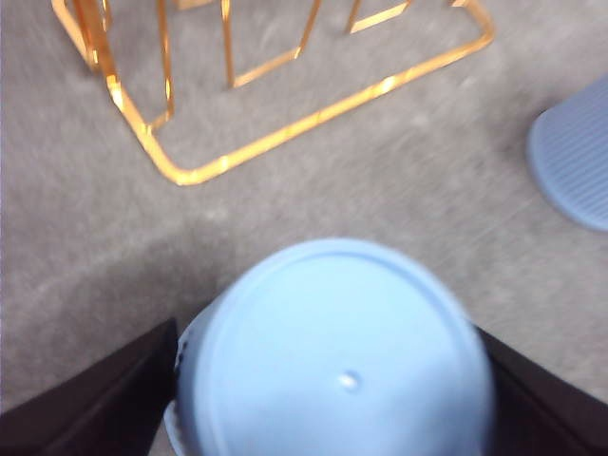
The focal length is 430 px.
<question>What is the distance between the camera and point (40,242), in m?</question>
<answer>Point (40,242) sits about 0.181 m away.</answer>
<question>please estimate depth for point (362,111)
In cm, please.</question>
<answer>23.9 cm or so.</answer>
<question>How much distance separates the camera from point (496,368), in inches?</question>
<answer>Roughly 3.8 in from the viewpoint.</answer>
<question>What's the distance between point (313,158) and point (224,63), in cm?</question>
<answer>7.1 cm or so.</answer>
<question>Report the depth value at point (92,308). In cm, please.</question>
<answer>Approximately 17.6 cm.</answer>
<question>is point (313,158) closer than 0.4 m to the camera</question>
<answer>Yes</answer>
